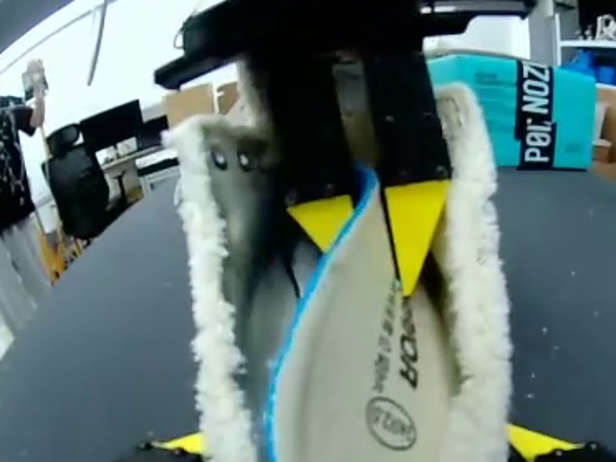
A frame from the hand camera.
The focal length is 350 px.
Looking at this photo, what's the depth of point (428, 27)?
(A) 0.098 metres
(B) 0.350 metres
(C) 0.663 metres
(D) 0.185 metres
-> A
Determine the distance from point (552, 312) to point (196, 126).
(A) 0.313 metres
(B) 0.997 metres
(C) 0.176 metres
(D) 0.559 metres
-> C
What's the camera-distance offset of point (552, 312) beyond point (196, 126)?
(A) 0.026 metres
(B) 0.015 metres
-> A
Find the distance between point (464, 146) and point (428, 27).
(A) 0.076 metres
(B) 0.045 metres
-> B
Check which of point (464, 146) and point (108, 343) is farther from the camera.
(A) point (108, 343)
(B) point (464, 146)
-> A
